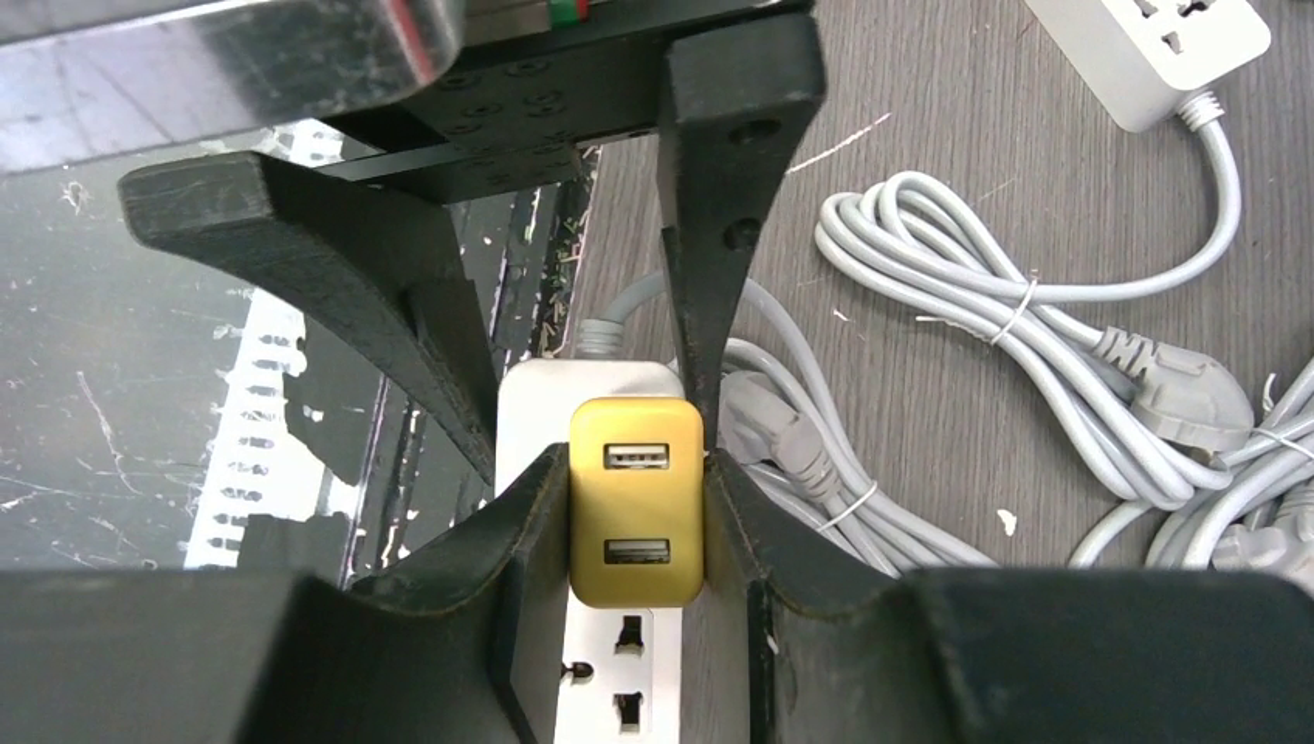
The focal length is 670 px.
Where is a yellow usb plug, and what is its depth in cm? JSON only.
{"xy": [636, 501], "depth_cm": 12.6}
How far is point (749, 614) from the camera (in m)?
0.068
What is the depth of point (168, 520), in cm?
27.5
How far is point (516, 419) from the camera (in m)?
0.167
